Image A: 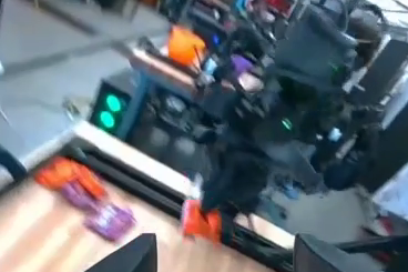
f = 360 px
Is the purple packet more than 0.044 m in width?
yes

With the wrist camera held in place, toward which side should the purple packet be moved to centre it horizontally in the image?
right

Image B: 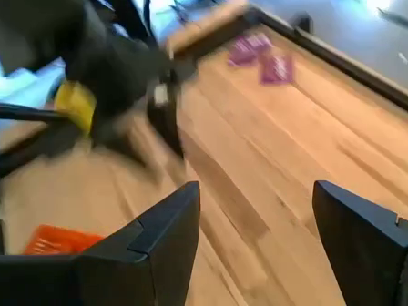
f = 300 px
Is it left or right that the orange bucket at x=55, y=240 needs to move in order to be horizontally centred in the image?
right

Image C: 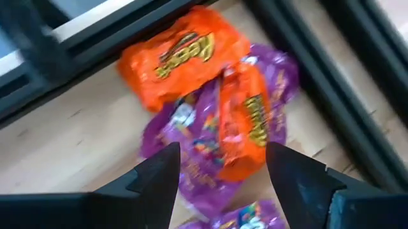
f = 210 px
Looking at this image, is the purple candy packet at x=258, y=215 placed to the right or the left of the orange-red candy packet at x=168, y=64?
right

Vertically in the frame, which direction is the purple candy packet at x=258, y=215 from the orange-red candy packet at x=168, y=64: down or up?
down

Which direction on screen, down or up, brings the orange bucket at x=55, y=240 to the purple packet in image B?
up

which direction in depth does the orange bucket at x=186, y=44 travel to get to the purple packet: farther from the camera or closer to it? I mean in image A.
closer

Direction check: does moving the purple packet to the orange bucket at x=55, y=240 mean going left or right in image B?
left

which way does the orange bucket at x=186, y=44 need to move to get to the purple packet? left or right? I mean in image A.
left

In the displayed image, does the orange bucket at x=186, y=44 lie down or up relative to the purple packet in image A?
up

